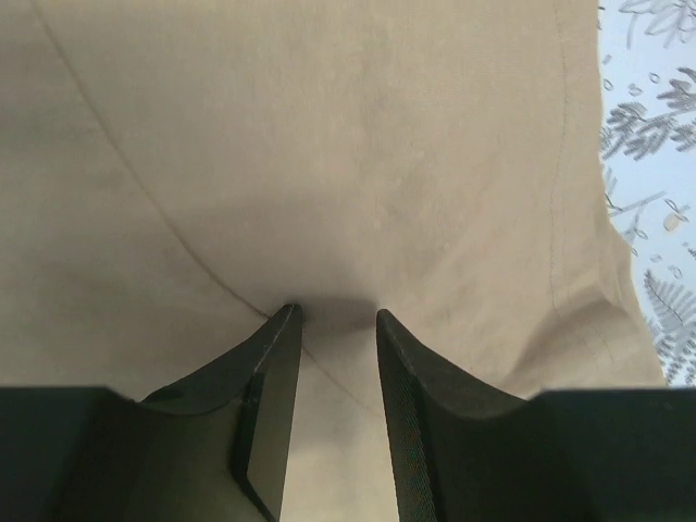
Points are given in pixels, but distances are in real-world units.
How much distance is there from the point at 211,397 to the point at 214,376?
0.045ft

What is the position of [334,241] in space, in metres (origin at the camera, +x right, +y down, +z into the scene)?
(-0.002, -0.008, 0.147)

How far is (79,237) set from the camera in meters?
0.12

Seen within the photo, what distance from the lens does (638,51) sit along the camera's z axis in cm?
16.7

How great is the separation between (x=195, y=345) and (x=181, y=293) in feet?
0.06

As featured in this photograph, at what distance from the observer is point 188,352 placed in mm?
144

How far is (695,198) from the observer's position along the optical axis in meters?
0.21

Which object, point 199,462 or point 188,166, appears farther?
point 188,166

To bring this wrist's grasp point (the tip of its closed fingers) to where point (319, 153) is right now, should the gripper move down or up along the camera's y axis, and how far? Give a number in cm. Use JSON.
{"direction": "up", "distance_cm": 5.4}

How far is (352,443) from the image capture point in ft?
0.58

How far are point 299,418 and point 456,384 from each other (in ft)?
0.32

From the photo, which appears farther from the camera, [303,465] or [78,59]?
[303,465]

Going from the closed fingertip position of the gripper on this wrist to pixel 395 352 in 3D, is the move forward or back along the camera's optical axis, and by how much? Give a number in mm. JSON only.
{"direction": "back", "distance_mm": 50}

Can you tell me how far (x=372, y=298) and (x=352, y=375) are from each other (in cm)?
3.3

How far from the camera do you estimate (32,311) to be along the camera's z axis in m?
0.13

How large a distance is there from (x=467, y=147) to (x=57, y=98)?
128 millimetres

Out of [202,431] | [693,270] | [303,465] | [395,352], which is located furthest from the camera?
[693,270]

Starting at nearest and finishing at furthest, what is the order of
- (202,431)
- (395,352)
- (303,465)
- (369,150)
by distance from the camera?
(202,431)
(395,352)
(369,150)
(303,465)

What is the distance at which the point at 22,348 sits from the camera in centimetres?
12.8

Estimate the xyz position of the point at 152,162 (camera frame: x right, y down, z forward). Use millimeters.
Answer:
(-55, -30, 124)

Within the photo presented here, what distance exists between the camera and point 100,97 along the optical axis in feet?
0.38

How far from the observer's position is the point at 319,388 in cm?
16.3

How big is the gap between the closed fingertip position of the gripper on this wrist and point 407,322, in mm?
32

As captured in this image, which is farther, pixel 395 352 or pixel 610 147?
pixel 610 147

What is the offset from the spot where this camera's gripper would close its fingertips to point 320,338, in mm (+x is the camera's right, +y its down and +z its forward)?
(-6, 9, 8)

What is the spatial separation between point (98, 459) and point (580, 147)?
192 millimetres

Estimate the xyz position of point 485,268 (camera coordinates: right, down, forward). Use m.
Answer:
(0.058, 0.001, 0.170)
